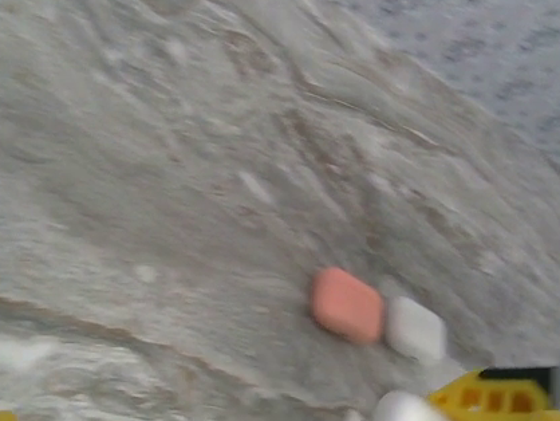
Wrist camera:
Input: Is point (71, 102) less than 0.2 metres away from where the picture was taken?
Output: no
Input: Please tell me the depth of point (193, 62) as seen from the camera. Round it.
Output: Maybe 0.39 metres.
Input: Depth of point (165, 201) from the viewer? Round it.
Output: I'd say 0.32 metres.
